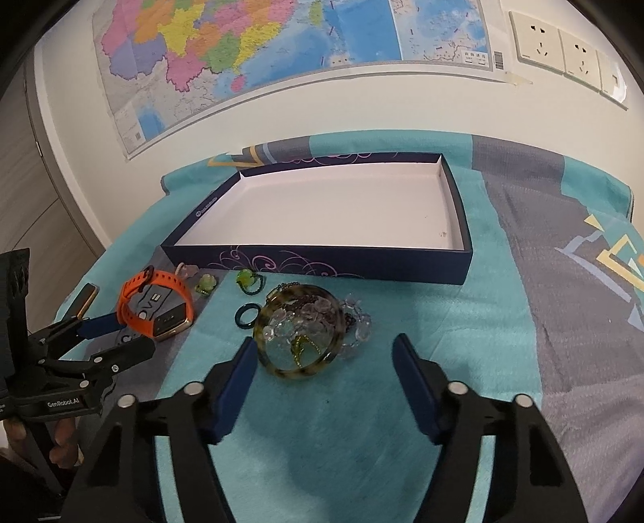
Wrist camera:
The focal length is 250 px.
How far off is the spot at pixel x=514, y=371 from whoever took this picture?
1. 10 cm
2. 6 cm
3. 17 cm

1

What's the depth to the spot at pixel x=315, y=454?
1. 10 cm
2. 5 cm
3. 2 cm
4. 22 cm

1

Next: depth of the spot at pixel x=283, y=118 minus depth of the spot at pixel x=407, y=79.
1. 28 cm
2. 17 cm
3. 11 cm
4. 46 cm

3

Between the spot at pixel x=488, y=269 and the spot at pixel x=274, y=454, which is further from where the shot was taken?
1. the spot at pixel x=488, y=269
2. the spot at pixel x=274, y=454

1

